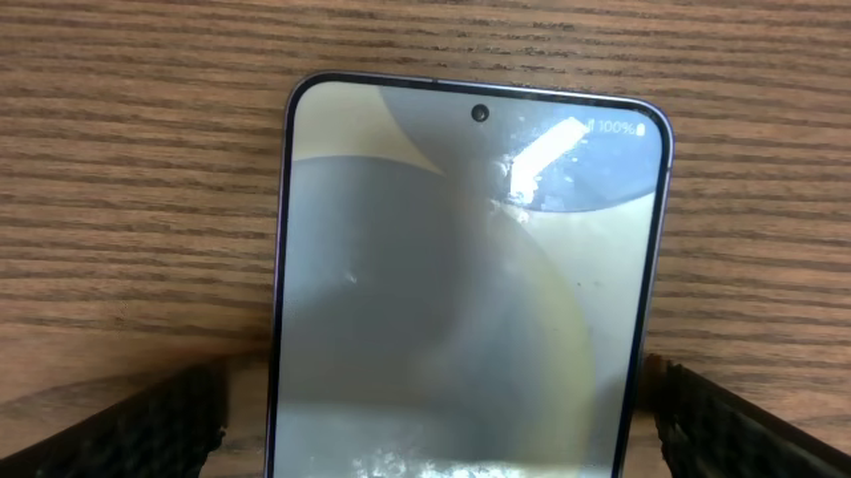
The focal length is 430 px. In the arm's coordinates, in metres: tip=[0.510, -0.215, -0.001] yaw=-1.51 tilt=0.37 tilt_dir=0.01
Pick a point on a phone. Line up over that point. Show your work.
Phone: pixel (439, 425)
Where the gripper would land: (422, 392)
Gap right in the image ≈ 0.004 m
Gap up in the image ≈ -0.005 m
Image right, in the arm's axes = (cos(yaw), sin(yaw)) = (cos(-1.51), sin(-1.51)) = (0.061, -0.998)
Image up, in the arm's axes = (-sin(yaw), cos(yaw)) = (0.998, 0.061)
Move = gap right · image right + gap up · image up = 0.004 · (0.061, -0.998) + (-0.005) · (0.998, 0.061) = (-0.005, -0.004) m
Target = tip + move = (0.510, -0.215) + (-0.005, -0.004) = (0.505, -0.219) m
Distance to move = √((-0.005)² + (-0.004)²) = 0.006 m
Already lined up (within 0.02 m)? 0.006 < 0.02, so yes
